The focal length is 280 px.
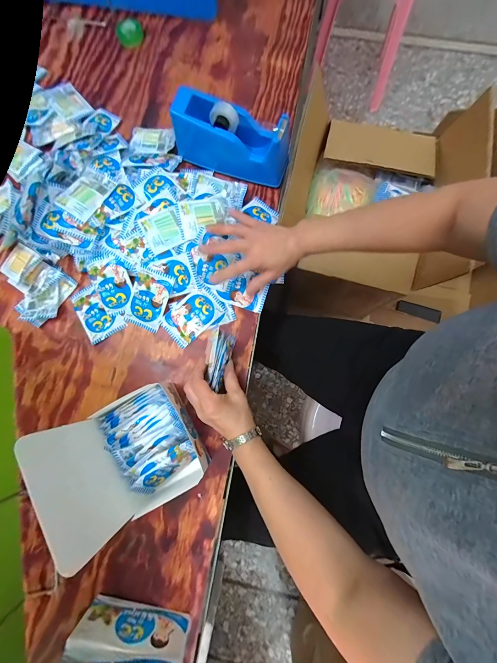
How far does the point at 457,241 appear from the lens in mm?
337

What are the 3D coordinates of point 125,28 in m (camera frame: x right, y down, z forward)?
(-0.273, -0.672, 0.612)

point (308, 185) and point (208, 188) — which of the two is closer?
point (208, 188)

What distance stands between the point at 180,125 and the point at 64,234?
0.273 m

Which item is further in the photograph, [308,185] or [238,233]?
[308,185]

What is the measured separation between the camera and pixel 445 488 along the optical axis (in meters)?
0.194

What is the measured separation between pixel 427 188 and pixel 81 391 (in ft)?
2.689

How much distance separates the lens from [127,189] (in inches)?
19.32

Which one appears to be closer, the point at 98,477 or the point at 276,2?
the point at 98,477

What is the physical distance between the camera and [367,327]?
1.765 feet

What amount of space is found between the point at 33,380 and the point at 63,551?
317mm

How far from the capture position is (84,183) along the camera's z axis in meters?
0.484

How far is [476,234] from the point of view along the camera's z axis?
0.320 m

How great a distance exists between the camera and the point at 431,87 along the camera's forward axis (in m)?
1.385

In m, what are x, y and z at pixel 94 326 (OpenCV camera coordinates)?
(-0.269, -0.008, 0.482)

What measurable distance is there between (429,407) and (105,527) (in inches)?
14.21

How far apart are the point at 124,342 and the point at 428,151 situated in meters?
0.850

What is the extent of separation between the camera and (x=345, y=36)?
1.551 m

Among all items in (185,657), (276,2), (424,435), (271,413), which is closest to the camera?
(424,435)

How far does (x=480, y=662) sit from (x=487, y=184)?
39.1 centimetres

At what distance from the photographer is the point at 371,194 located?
66.3 centimetres

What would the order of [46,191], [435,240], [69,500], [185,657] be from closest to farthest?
1. [69,500]
2. [435,240]
3. [185,657]
4. [46,191]

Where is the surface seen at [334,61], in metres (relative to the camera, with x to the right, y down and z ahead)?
(0.462, -1.442, 1.472)
